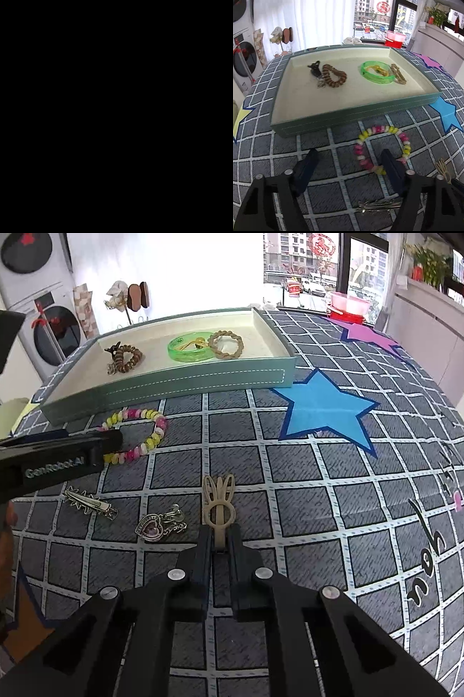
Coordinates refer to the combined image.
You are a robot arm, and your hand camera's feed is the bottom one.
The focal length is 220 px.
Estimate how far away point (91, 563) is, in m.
0.12
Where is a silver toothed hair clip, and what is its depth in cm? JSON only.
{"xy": [89, 503], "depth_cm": 14.6}
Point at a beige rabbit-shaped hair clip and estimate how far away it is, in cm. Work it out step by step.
Location: (219, 499)
Edge pixels: (201, 513), (235, 511)
Apparent span = sqrt((235 - 201)**2 + (513 - 511)**2) = 34 px
Real span ~ 2.1 cm
Depth = focal length * real span / apparent span = 220 * 2.1 / 34 = 13.6 cm
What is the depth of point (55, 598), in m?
0.11
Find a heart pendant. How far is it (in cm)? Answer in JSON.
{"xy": [157, 527], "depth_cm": 13.5}
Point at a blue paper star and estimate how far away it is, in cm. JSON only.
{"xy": [325, 410], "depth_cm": 18.3}
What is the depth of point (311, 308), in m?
1.41
